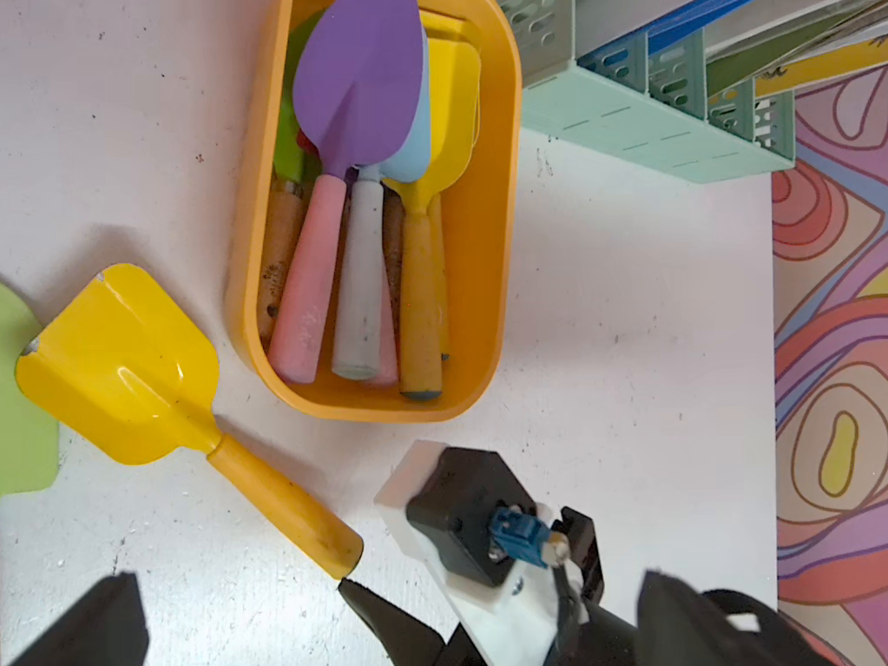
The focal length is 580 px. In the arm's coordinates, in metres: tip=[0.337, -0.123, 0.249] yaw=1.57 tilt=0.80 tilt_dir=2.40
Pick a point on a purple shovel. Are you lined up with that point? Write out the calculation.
Purple shovel: at (357, 85)
Spot straight below the gripper: (116, 431)
Offset right in the picture: about 0.110 m
Offset up in the picture: about 0.171 m
Picture right, in the arm's axes = (cos(yaw), sin(yaw)) = (cos(1.57), sin(1.57)) = (0.001, 1.000)
Picture up, in the arm's axes = (-sin(yaw), cos(yaw)) = (-1.000, 0.001)
Move = offset right * picture right + offset up * picture up = 0.110 * (0.001, 1.000) + 0.171 * (-1.000, 0.001) = (-0.171, 0.110) m
Goal = tip + move = (0.337, -0.123) + (-0.171, 0.110) = (0.166, -0.013) m
Distance to move = sqrt((-0.171)^2 + 0.110^2) = 0.203 m
Lined up (within 0.02 m)? 0.203 >= 0.02, so no
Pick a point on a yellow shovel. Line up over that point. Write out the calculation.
Yellow shovel: at (119, 367)
Spot straight below the gripper: (116, 431)
Offset right in the picture: about 0.001 m
Offset up in the picture: about 0.028 m
Picture right, in the arm's axes = (cos(yaw), sin(yaw)) = (cos(1.57), sin(1.57)) = (0.001, 1.000)
Picture up, in the arm's axes = (-sin(yaw), cos(yaw)) = (-1.000, 0.001)
Move = offset right * picture right + offset up * picture up = 0.001 * (0.001, 1.000) + 0.028 * (-1.000, 0.001) = (-0.028, 0.001) m
Goal = tip + move = (0.337, -0.123) + (-0.028, 0.001) = (0.309, -0.122) m
Distance to move = sqrt((-0.028)^2 + 0.001^2) = 0.028 m
Already lined up (within 0.02 m)? 0.028 >= 0.02, so no
